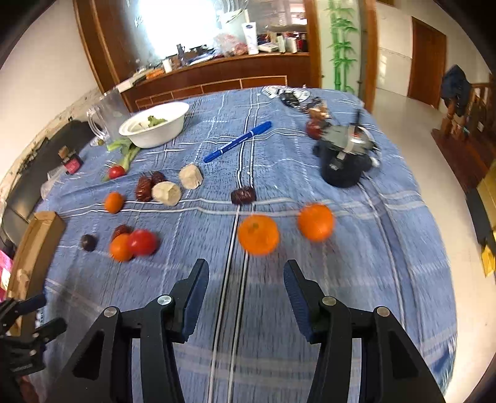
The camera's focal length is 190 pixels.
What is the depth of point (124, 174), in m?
0.29
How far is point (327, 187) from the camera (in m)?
0.20
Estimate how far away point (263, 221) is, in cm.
16.0
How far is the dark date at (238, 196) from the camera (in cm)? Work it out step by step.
True span ≈ 2.8 cm
Edges: (230, 198), (255, 193)
Apparent span = √((255 − 230)² + (198 − 193)²) = 25 px
Depth = focal length × true span / apparent span = 190 × 2.8 / 25 = 21.3 cm
